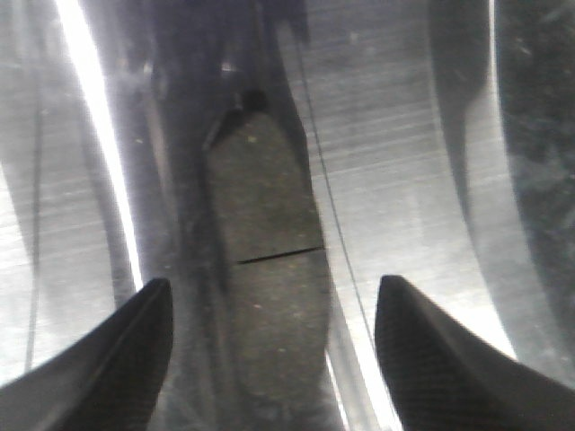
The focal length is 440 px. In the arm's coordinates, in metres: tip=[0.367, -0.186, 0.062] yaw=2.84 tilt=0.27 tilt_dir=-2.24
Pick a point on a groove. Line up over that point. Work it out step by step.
Groove: pixel (279, 255)
Spot straight below the gripper: (263, 261)
Offset right in the image ≈ 0.007 m
Offset up in the image ≈ 0.002 m
Image right, in the arm's axes = (cos(yaw), sin(yaw)) = (cos(2.84), sin(2.84)) = (-0.955, 0.297)
Image up, in the arm's axes = (-sin(yaw), cos(yaw)) = (-0.297, -0.955)
Move = offset right × image right + offset up × image up = 0.007 × (-0.955, 0.297) + 0.002 × (-0.297, -0.955) = (-0.007, 0.000) m
Target = tip + move = (0.367, -0.186) + (-0.007, 0.000) = (0.360, -0.186) m
Length of the move = √((-0.007)² + 0.000²) = 0.007 m
Lined up before the move (within 0.02 m)? 0.007 < 0.02, so yes
